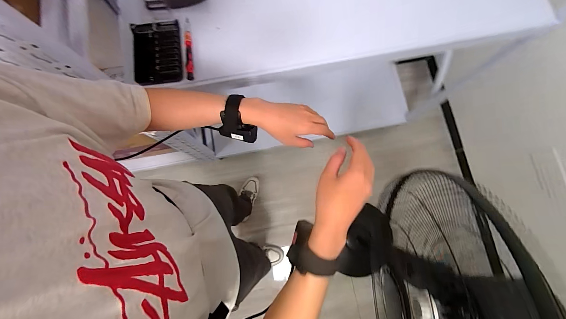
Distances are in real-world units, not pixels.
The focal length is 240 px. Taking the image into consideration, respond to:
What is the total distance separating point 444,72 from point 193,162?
1345 mm

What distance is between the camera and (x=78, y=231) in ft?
0.713

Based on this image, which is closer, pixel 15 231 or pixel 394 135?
pixel 15 231

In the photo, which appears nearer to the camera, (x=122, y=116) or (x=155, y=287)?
(x=155, y=287)

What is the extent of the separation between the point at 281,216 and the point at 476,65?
1.170m

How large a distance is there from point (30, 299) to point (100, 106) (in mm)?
252

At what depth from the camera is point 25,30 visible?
375 millimetres

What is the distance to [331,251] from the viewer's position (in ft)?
1.100

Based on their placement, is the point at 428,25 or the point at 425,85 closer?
the point at 428,25

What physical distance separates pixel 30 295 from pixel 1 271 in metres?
0.024

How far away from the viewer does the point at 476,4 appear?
35.63 inches

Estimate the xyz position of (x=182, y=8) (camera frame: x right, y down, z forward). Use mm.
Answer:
(-260, -390, 634)

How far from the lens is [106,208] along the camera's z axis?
0.832 ft

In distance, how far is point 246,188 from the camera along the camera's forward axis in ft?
4.588

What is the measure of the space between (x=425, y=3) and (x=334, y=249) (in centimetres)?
107.7

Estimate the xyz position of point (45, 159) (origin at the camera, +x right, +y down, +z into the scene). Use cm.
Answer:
(-22.4, 0.0, 23.1)

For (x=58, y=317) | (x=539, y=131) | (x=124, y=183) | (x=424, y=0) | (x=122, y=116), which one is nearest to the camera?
(x=58, y=317)

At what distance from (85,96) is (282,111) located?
0.930 feet

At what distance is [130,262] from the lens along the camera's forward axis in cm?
24.4

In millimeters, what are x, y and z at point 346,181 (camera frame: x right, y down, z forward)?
(88, 30, 339)

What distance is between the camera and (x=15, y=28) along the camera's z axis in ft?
1.191

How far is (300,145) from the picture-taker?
0.480 meters

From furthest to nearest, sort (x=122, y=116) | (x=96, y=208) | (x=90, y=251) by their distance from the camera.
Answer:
1. (x=122, y=116)
2. (x=96, y=208)
3. (x=90, y=251)
